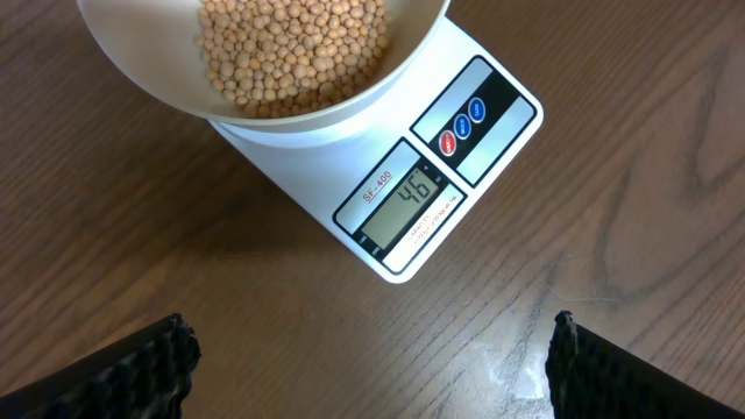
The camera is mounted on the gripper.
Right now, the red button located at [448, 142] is 0.17 meters from the gripper tips.
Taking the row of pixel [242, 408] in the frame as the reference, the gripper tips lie above it.
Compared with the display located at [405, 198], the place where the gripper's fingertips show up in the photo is lower.
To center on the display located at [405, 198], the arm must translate right.
